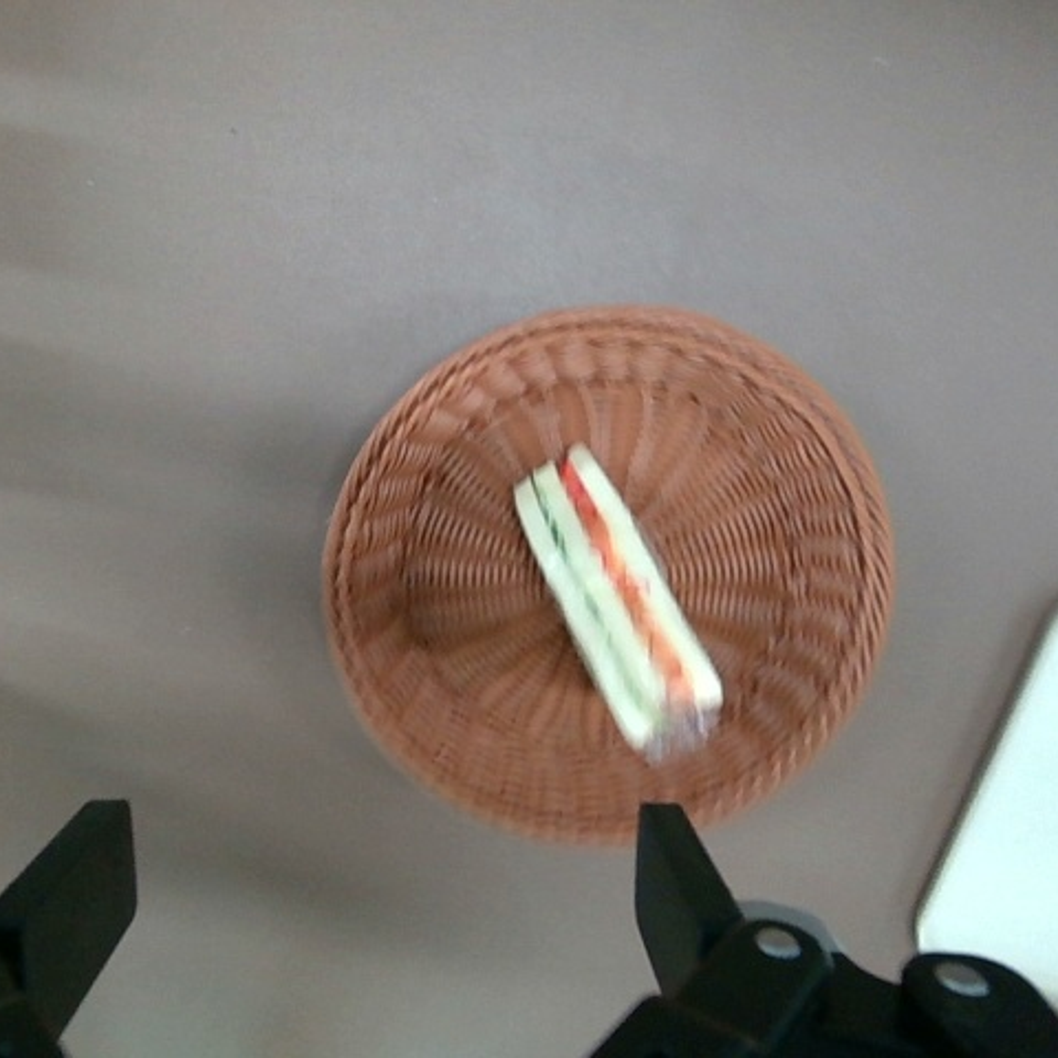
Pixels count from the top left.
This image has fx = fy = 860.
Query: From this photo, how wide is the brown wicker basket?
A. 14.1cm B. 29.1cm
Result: B.
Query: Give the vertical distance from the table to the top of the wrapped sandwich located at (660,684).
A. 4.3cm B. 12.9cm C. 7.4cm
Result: B.
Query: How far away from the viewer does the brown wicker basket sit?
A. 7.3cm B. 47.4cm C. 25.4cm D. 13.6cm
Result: B.
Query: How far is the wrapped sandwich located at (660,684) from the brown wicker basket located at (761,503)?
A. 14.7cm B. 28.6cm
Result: A.
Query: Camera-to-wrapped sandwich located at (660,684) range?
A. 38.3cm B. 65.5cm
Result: A.
